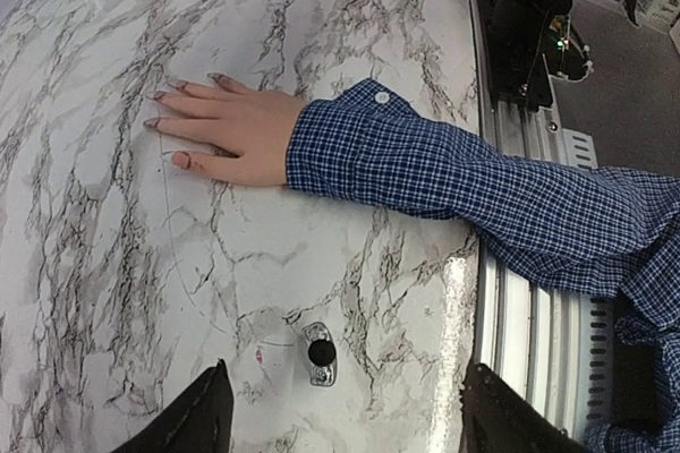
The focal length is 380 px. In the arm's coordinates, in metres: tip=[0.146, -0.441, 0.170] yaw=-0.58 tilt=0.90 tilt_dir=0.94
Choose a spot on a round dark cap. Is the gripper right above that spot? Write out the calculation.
Round dark cap: at (321, 351)
Going straight down, the gripper lands at: (334, 377)
Gap right in the image ≈ -0.008 m
Gap up in the image ≈ 0.016 m
Image right, in the arm's axes = (cos(yaw), sin(yaw)) = (cos(-0.58), sin(-0.58)) = (0.836, -0.548)
Image up, in the arm's axes = (-sin(yaw), cos(yaw)) = (0.548, 0.836)
Move = gap right × image right + gap up × image up = -0.008 × (0.836, -0.548) + 0.016 × (0.548, 0.836) = (0.002, 0.018) m
New position = tip + move = (0.146, -0.441) + (0.002, 0.018) = (0.148, -0.423) m
Length of the move = √(0.002² + 0.018²) = 0.018 m
Lined up (within 0.02 m)? 0.018 < 0.02, so yes
